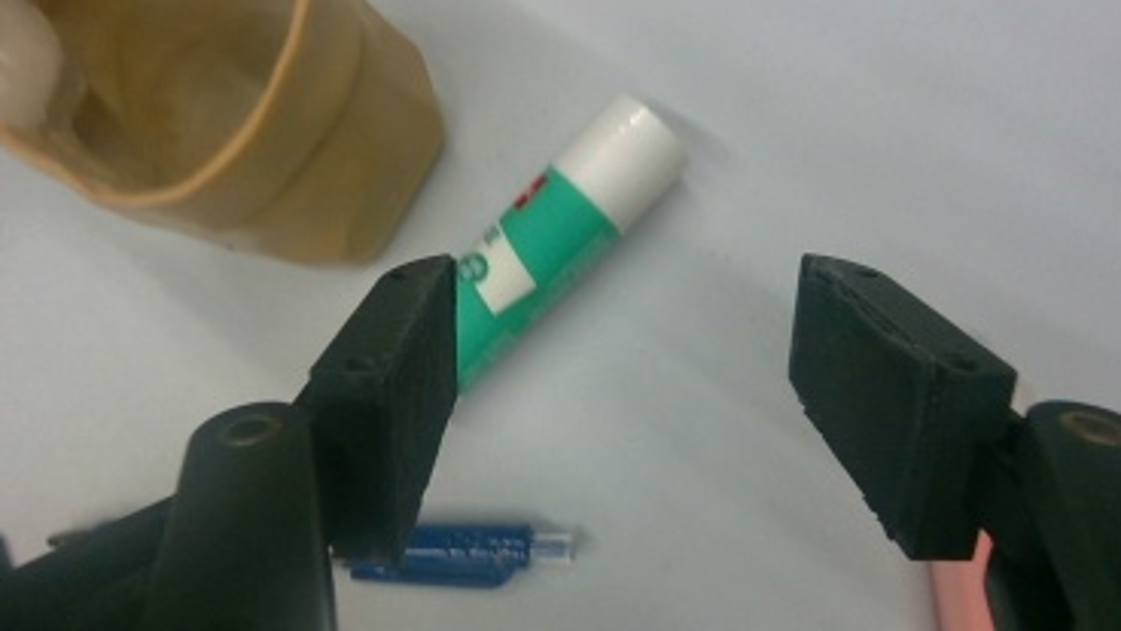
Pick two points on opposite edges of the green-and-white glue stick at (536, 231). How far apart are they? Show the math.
Real size ≈ 2.3 cm
Opposite edges: (512, 207), (581, 276)
Size in the image = √((581 - 512)² + (276 - 207)²) = 98 px
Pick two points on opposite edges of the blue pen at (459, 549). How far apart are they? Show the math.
Real size ≈ 1.6 cm
Opposite edges: (459, 522), (459, 586)
Size in the image = 586 - 522 = 64 px
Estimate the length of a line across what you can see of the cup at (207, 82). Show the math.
Real size ≈ 8.0 cm
Opposite edges: (59, 82), (431, 82)
Size in the image = 431 - 59 = 372 px
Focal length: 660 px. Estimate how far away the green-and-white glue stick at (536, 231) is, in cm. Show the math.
Depth = focal length × real size / size in the image = 660 × 2.3 / 98 = 15.5 cm
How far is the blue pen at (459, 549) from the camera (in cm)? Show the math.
Depth = focal length × real size / size in the image = 660 × 1.6 / 64 = 16.5 cm
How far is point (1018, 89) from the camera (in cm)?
16.3
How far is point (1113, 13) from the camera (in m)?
0.161
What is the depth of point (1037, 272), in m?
0.156
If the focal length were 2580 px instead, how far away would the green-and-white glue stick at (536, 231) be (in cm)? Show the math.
Depth = focal length × real size / size in the image = 2580 × 2.3 / 98 = 60.6 cm
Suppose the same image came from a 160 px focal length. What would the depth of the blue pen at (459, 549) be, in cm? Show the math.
Depth = focal length × real size / size in the image = 160 × 1.6 / 64 = 4.0 cm
